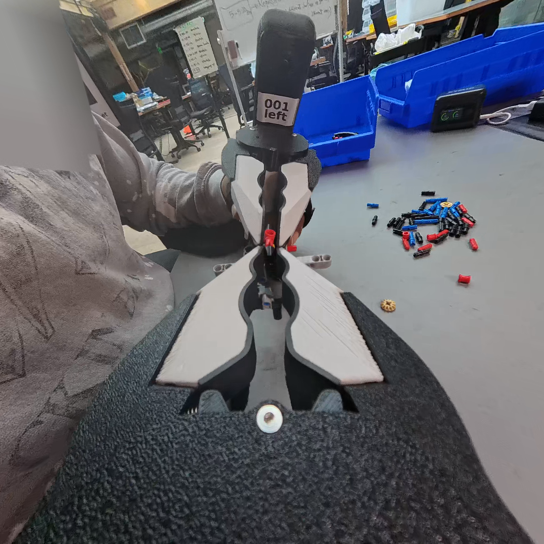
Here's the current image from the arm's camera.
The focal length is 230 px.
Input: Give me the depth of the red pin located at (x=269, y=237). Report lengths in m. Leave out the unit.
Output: 0.149
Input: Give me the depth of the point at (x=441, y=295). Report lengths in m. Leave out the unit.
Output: 0.206
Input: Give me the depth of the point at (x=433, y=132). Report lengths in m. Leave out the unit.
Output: 0.467
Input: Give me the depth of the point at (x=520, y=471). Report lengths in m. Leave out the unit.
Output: 0.122
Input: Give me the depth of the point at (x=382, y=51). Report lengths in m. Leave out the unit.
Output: 1.876
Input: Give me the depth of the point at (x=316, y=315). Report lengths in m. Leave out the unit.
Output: 0.085
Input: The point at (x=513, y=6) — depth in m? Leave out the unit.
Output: 3.639
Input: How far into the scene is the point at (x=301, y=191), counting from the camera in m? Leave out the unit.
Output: 0.186
